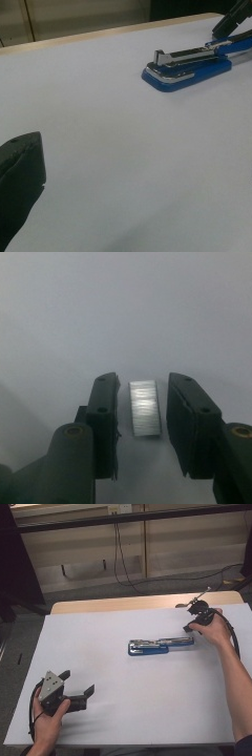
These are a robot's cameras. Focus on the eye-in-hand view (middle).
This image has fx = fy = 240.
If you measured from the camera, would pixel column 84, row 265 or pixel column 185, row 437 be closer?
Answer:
Pixel column 185, row 437
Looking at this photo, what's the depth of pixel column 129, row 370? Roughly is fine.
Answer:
About 118 millimeters
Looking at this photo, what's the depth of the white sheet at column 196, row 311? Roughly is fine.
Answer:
About 124 millimeters
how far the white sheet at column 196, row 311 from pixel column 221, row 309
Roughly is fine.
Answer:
About 13 millimeters
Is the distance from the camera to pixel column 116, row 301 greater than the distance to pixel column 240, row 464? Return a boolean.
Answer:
True
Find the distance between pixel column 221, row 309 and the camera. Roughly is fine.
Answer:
About 124 millimeters
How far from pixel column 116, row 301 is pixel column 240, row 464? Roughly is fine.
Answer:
About 98 millimeters
